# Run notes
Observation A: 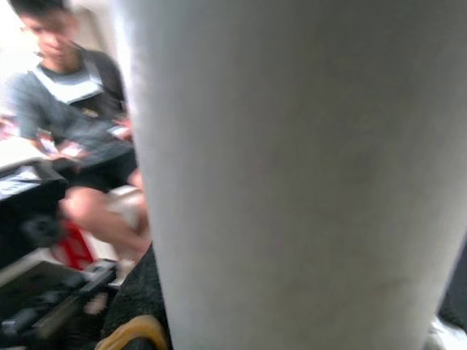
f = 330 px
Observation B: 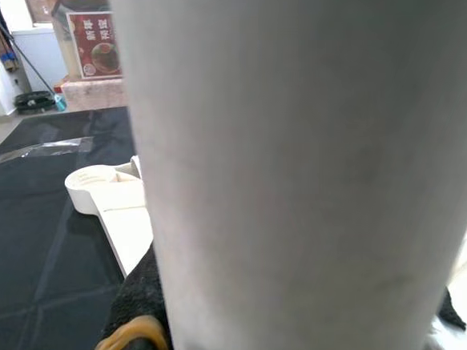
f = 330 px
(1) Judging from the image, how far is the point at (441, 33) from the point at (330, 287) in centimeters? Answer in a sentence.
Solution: The vector from the point at (441, 33) to the point at (330, 287) has a length of 3.8 cm.
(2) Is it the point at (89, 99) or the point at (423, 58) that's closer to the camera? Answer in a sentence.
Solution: Looking at the point at (89, 99) and the point at (423, 58), the camera sits closer to the point at (423, 58).
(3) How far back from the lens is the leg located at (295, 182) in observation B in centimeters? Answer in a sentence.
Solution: Relative to the camera, the leg located at (295, 182) in observation B sits at a depth of 4.4 cm.
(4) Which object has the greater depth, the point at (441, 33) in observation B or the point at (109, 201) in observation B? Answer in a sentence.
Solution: When the point at (441, 33) in observation B and the point at (109, 201) in observation B are compared by camera distance, the farther is the point at (109, 201) in observation B.
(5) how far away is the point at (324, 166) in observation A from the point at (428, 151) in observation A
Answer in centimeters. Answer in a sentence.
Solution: The estimated distance from the point at (324, 166) in observation A to the point at (428, 151) in observation A is 1.4 cm.
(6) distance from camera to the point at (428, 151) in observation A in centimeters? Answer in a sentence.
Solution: The z-distance from the camera to the point at (428, 151) in observation A is 4.3 cm.
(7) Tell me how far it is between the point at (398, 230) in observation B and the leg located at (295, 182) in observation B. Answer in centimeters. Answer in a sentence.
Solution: A string stretched from the point at (398, 230) in observation B to the leg located at (295, 182) in observation B would measure 1.7 cm.
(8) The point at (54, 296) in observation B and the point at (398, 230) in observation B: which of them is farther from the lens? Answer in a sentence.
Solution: For the point at (54, 296) in observation B versus the point at (398, 230) in observation B, the deeper object is the point at (54, 296) in observation B.
